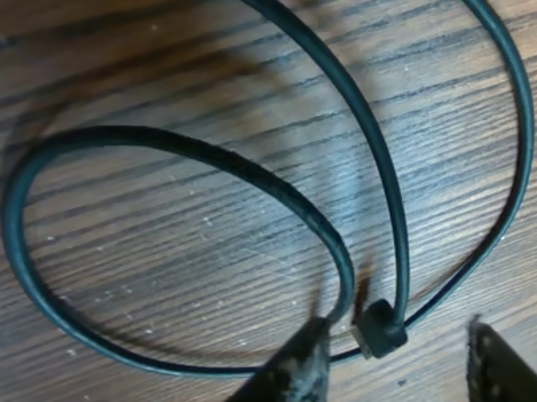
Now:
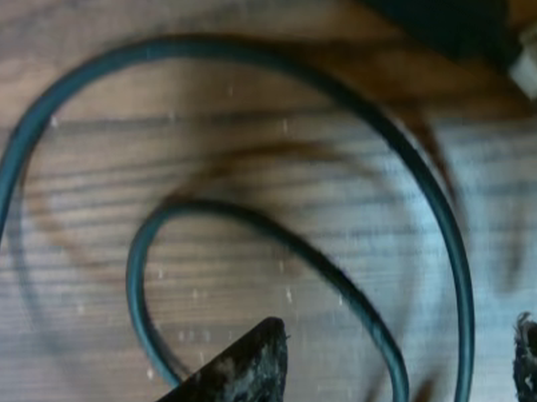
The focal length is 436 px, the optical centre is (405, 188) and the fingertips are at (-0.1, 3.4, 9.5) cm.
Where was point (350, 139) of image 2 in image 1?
[233, 28]
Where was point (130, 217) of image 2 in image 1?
out of view
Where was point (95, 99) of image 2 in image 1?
out of view
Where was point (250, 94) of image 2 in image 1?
out of view
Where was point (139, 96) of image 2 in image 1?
out of view
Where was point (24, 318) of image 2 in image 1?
out of view
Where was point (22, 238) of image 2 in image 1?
out of view
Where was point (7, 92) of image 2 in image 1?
out of view
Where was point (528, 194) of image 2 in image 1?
[422, 54]
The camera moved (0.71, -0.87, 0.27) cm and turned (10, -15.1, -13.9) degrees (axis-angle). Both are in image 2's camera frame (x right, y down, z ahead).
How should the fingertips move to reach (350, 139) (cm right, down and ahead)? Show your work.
Match in image 1: (233, 28)
Lens distortion: small
Without the rotation = (233, 28) rotated by (-10, 15.1, 13.9) degrees = (390, 96)
Parallax in y = 96 - 139 = -43 px
Pixels from centre = 96 - 188 = -92 px
Depth = (focal length * move down - pixels from centre * move ahead) / parallax = (436 * (-0.87) - (-92) * 0.27) / (-43) = (-379.32 - (-24.84)) / (-43) = -354.48 / (-43) = 8.2 cm
Right of the camera = (x - centre x) * depth / focal length = (350 - 405) * 8.2 / 436 = -1.0 cm
Down from the camera = (y - centre y) * depth / focal length = (139 - 188) * 8.2 / 436 = -0.9 cm
Offset = (right, down, depth) - fingertips = (-1.0, -0.9, 8.2) - (-0.1, 3.4, 9.5) = (-0.9, -4.3, -1.3) cm
Between the fingers? no
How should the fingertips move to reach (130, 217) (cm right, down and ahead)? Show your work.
Match in image 1: out of view, so can't triangulate
Depth ~ 9.6 cm
Right of the camera = (x - centre x) * depth / focal length = (130 - 405) * 9.6 / 436 = -6.1 cm
Down from the camera = (y - centre y) * depth / focal length = (217 - 188) * 9.6 / 436 = 0.6 cm
Offset = (right, down, depth) - fingertips = (-6.1, 0.6, 9.6) - (-0.1, 3.4, 9.5) = (-6.0, -2.8, 0.1) cm
Between the fingers? no
